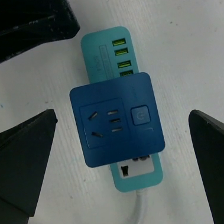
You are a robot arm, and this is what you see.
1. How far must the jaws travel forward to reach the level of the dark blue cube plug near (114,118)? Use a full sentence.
The forward offset of the dark blue cube plug near (114,118) from the gripper's fingertips along the gripper's pointing direction is 0.5 cm.
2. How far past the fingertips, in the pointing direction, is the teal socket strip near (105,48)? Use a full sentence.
Ignoring sideways offset, the teal socket strip near (105,48) is ahead of the fingertips along the tool axis by 8.7 cm.
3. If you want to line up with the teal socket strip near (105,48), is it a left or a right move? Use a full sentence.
To reach the teal socket strip near (105,48), the hand has to go left.
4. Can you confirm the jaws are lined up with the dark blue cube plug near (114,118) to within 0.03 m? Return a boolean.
true
